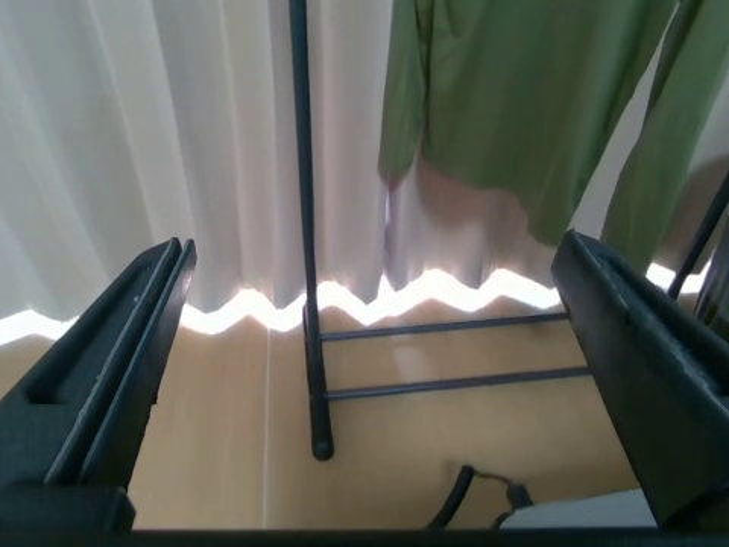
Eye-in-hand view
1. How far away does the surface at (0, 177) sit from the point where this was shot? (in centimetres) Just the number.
91.2
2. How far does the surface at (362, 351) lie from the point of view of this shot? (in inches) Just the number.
43.9
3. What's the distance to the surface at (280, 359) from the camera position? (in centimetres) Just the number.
110.4
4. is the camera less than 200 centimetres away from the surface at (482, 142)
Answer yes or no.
yes
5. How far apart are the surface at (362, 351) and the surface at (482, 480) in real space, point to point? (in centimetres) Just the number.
36.3
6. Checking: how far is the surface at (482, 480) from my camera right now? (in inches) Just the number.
35.5
